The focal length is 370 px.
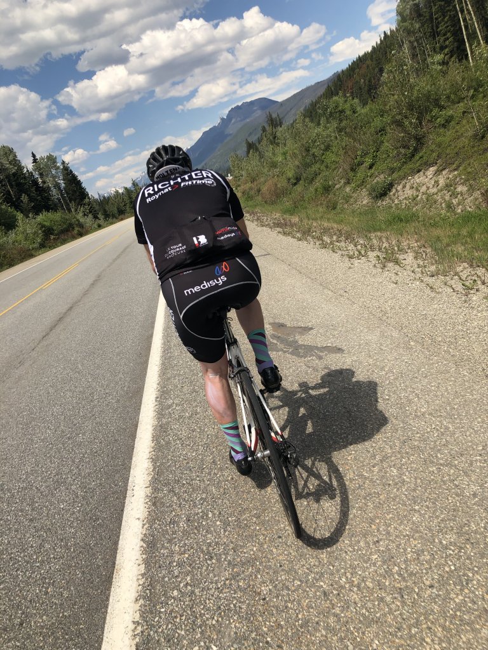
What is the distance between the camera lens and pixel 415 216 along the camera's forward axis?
10281 millimetres

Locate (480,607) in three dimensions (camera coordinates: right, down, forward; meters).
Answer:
(1.07, 1.28, 1.69)

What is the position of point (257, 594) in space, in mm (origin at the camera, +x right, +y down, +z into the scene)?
(72, 1416, 1959)

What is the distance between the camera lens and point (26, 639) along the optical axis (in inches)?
77.8

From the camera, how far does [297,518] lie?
2137 millimetres

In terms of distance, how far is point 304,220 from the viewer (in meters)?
15.1

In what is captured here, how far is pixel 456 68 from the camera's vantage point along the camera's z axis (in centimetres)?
1293

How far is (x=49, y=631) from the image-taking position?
1.99m

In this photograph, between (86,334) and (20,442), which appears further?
(86,334)

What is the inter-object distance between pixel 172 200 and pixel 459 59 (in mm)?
63869

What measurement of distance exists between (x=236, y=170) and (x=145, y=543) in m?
54.9

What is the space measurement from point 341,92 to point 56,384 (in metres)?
20.5

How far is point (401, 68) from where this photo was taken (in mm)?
13273

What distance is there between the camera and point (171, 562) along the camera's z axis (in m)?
2.26

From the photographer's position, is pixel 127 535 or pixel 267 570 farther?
pixel 127 535

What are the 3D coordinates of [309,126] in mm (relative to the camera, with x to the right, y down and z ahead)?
(4790, -14651, 27453)

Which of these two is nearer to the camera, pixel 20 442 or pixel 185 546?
pixel 185 546

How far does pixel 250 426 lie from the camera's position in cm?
249

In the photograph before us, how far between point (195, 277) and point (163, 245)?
282 millimetres

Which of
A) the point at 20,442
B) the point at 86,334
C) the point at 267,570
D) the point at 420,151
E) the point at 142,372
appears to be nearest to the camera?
the point at 267,570

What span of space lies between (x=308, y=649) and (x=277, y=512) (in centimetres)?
81

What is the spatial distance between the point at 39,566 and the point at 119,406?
192cm

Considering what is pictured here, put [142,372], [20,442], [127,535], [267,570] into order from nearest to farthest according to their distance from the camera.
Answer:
[267,570]
[127,535]
[20,442]
[142,372]
